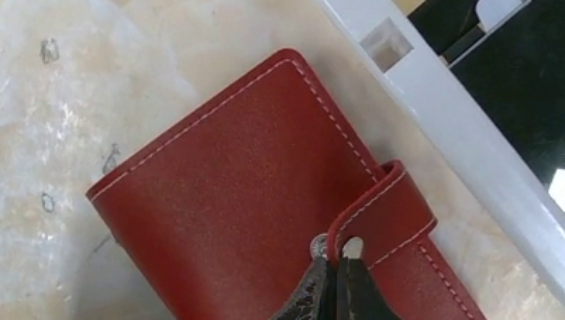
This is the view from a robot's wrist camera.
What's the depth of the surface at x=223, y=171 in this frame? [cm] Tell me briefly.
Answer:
17.3 cm from the camera.
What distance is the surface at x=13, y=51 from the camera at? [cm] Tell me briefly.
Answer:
19.9 cm or so.
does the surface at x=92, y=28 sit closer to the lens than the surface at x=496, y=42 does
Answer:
no
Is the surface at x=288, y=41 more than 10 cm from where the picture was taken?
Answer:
yes
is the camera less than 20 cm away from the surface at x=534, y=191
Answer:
yes
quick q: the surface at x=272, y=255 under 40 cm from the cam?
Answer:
yes
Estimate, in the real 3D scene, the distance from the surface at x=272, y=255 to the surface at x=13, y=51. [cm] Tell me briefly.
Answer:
That's roughly 10.3 cm.
